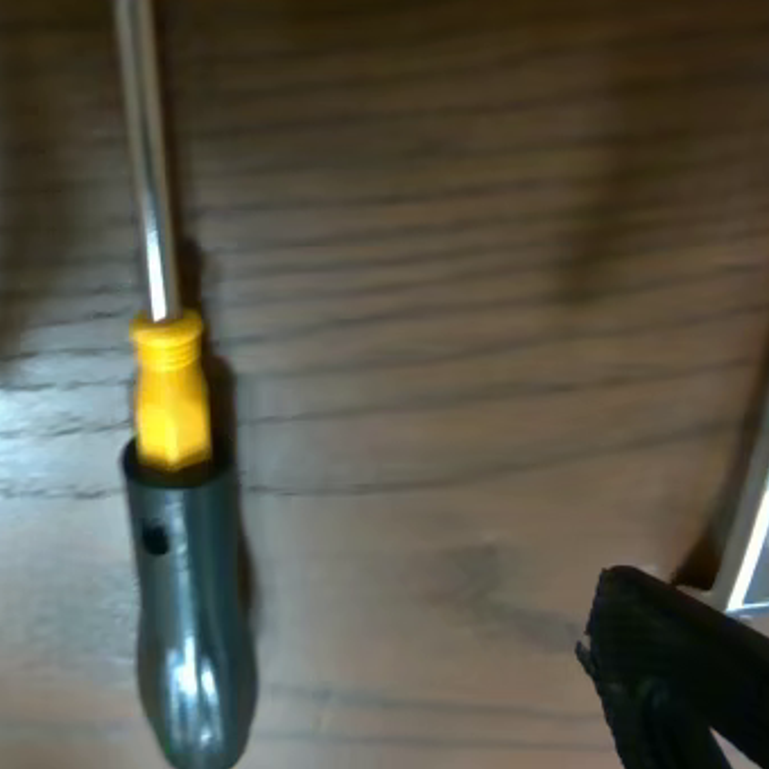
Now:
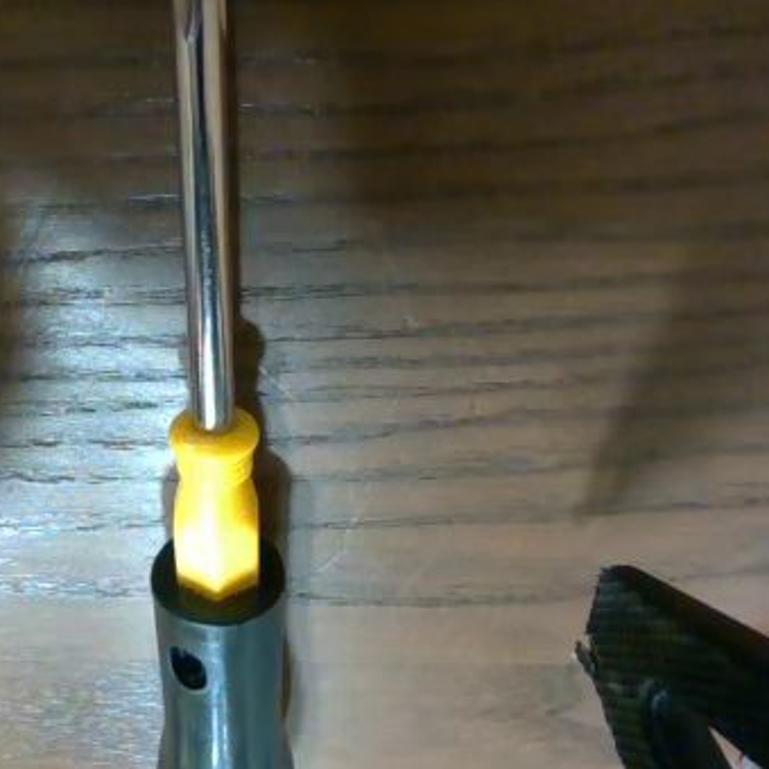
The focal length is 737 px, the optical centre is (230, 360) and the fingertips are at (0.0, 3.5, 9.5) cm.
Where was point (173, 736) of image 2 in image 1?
[146, 606]
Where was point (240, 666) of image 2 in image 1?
[199, 530]
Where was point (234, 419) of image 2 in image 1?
[180, 312]
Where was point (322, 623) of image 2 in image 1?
[273, 514]
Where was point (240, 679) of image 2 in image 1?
[199, 543]
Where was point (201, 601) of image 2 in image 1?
[162, 472]
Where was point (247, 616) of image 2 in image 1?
[202, 480]
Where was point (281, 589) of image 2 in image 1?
[233, 475]
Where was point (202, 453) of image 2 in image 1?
[154, 338]
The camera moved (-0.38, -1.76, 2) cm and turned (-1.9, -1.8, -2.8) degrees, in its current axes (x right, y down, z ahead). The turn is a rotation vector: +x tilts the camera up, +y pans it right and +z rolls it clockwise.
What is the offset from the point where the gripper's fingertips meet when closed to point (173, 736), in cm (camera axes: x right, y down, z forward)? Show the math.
Same point in image 1: (146, 606)
Lens distortion: small
With the camera's turn undone = (146, 606) rotated by (1.9, 1.8, 2.8) degrees = (159, 575)
Parallax in y = 575 − 736 = -161 px
Pixels from centre = 575 − 360 = 215 px
Depth = (focal length × move down − pixels from centre × move ahead) / parallax = (737 × (-1.76) − 215 × 2) / (-161) = (-1297.12 − 430) / (-161) = -1727.12 / (-161) = 10.7 cm
Right of the camera = (x − centre x) × depth / focal length = (173 − 230) × 10.7 / 737 = -0.8 cm
Down from the camera = (y − centre y) × depth / focal length = (736 − 360) × 10.7 / 737 = 5.5 cm
Offset = (right, down, depth) − fingertips = (-0.8, 5.5, 10.7) − (0.0, 3.5, 9.5) = (-0.8, 2.0, 1.2) cm
Would closing now pinch that exact spot? no
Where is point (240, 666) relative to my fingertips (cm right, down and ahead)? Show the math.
Same point in image 1: (199, 530)
Lens distortion: small
With the camera's turn undone = (199, 530) rotated by (1.9, 1.8, 2.8) degrees = (215, 503)
Parallax in y = 503 − 666 = -163 px
Pixels from centre = 503 − 360 = 143 px
Depth = (focal length × move down − pixels from centre × move ahead) / parallax = (737 × (-1.76) − 143 × 2) / (-163) = (-1297.12 − 286) / (-163) = -1583.12 / (-163) = 9.7 cm
Right of the camera = (x − centre x) × depth / focal length = (240 − 230) × 9.7 / 737 = 0.1 cm
Down from the camera = (y − centre y) × depth / focal length = (666 − 360) × 9.7 / 737 = 4.0 cm
Offset = (right, down, depth) − fingertips = (0.1, 4.0, 9.7) − (0.0, 3.5, 9.5) = (0.1, 0.5, 0.2) cm
Would closing now pinch that exact spot? yes
